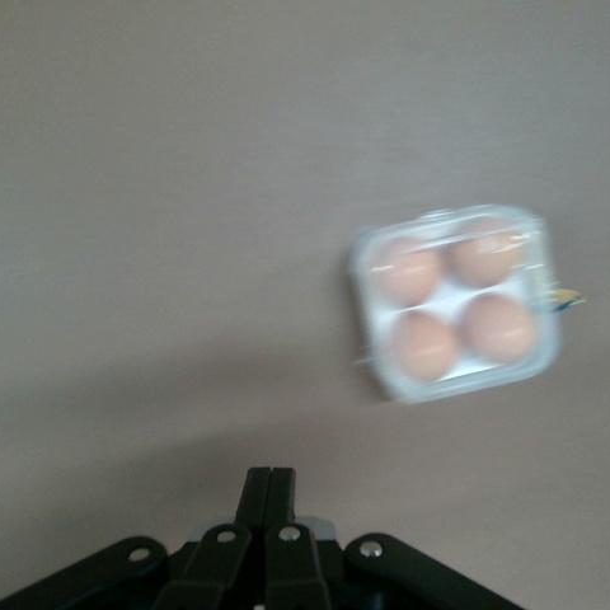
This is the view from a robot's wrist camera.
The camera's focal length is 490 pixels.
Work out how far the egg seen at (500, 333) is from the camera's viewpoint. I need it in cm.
Roughly 26.9 centimetres
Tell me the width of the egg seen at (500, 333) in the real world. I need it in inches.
Roughly 1.7 inches
